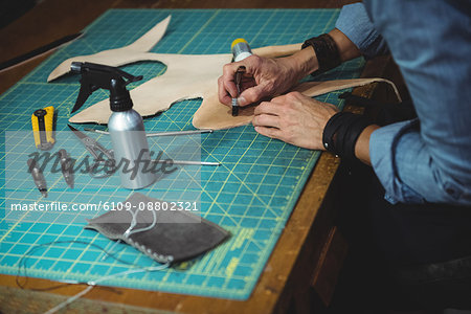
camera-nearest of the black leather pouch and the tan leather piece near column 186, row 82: The black leather pouch.
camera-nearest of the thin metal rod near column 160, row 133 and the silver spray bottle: The silver spray bottle.
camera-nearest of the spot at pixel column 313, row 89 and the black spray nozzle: The black spray nozzle.
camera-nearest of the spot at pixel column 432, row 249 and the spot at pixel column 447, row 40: The spot at pixel column 447, row 40.
